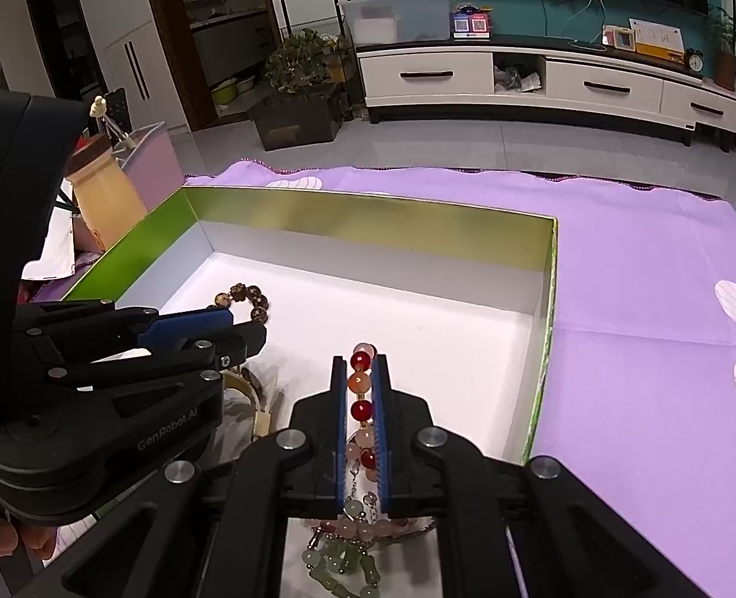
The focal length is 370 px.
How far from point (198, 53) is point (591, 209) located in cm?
286.1

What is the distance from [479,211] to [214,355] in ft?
0.461

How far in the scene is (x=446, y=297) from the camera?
0.229 meters

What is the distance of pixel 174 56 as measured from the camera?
1.833 meters

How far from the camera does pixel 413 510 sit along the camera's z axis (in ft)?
0.212

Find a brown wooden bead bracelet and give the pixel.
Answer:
[241,294]

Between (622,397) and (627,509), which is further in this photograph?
(622,397)

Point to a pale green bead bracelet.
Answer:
(343, 566)

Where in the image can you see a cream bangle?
(247, 393)

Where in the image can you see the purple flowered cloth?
(663, 334)

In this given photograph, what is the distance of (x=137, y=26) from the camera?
163.0 centimetres

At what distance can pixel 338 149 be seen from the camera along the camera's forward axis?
1.501 meters

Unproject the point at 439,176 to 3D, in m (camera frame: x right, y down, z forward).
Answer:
(0.072, -0.122, 0.347)

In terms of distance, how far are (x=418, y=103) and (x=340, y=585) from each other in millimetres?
1733

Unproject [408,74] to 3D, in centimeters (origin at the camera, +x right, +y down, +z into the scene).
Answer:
(18.5, -99.2, 139.7)

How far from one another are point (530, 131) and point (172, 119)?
2.414m

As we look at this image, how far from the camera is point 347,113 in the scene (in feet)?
5.516

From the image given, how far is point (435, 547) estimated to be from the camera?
0.434 feet

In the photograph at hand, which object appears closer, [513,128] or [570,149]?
[570,149]

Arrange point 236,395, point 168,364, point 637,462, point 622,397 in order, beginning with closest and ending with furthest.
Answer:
point 168,364 < point 637,462 < point 622,397 < point 236,395

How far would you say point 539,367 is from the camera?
0.111 metres
